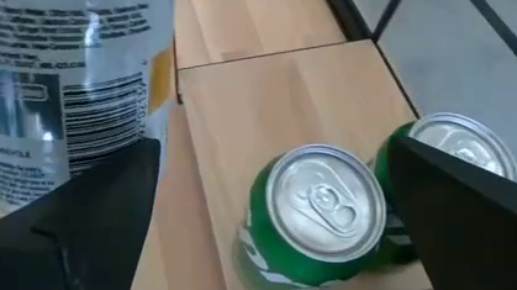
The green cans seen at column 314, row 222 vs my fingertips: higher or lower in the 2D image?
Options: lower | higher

lower

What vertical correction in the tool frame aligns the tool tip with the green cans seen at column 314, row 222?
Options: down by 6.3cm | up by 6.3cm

down by 6.3cm

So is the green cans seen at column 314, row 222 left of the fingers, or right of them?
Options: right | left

right

